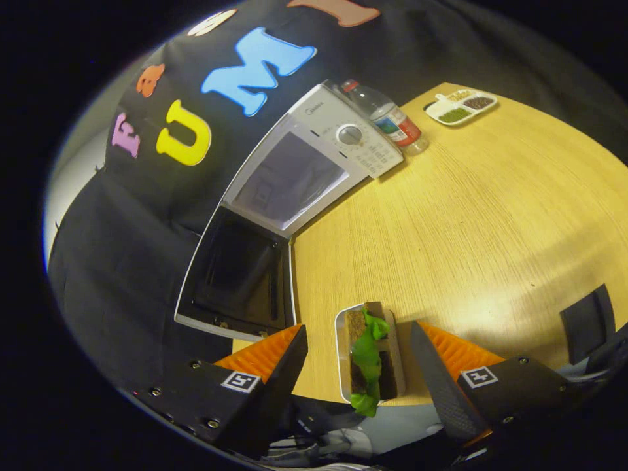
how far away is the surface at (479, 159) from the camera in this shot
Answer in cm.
I'd estimate 23.3 cm.
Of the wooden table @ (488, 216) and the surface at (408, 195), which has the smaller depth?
Pretty sure it's the wooden table @ (488, 216).
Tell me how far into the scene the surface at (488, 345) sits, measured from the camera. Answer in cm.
Somewhere near 13.0 cm.
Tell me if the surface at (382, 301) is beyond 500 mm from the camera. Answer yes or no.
No.
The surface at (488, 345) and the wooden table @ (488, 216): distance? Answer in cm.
approx 17.5 cm
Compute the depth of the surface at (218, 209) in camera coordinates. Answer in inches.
Estimated at 19.5 in.
